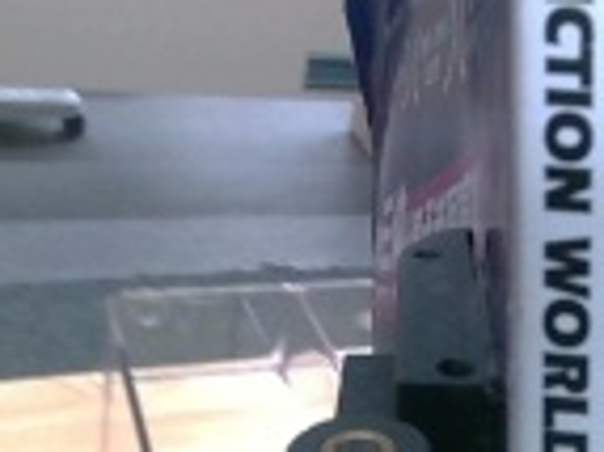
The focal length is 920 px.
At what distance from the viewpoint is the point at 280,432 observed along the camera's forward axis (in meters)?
0.522

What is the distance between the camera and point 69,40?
154.8cm

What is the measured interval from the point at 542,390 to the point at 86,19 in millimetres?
1554

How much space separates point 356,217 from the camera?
2067 mm

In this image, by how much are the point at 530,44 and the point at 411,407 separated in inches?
1.31

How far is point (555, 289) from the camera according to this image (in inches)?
2.43

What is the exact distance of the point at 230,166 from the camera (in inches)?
86.27

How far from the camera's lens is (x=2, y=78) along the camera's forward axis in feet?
5.091

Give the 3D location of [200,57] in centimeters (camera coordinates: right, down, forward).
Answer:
(-16.8, -29.1, 162.5)

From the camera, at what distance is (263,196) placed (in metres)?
2.092

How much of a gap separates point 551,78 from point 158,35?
1575 millimetres

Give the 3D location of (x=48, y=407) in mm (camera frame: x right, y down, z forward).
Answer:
(-137, 100, 519)

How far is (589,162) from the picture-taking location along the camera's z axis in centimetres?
6.1

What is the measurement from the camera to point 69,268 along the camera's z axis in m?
1.733

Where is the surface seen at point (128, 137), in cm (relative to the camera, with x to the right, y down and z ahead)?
(-39.9, -20.8, 223.8)

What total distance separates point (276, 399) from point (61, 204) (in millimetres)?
1459
